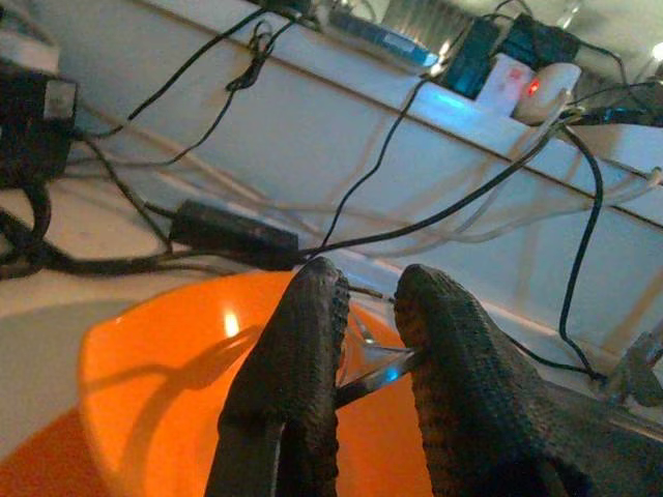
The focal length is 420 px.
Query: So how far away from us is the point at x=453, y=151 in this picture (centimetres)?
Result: The z-distance from the camera to the point at x=453, y=151 is 43.0 cm.
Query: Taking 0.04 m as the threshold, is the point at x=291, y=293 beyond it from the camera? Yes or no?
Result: Yes.
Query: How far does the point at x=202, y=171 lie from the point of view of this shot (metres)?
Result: The distance from the camera to the point at x=202, y=171 is 0.453 m.
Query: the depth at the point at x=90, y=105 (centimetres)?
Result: The depth of the point at x=90, y=105 is 43.8 cm.
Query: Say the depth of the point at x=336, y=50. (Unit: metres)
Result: The point at x=336, y=50 lies at roughly 0.401 m from the camera.
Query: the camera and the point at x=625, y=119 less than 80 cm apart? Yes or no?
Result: Yes.
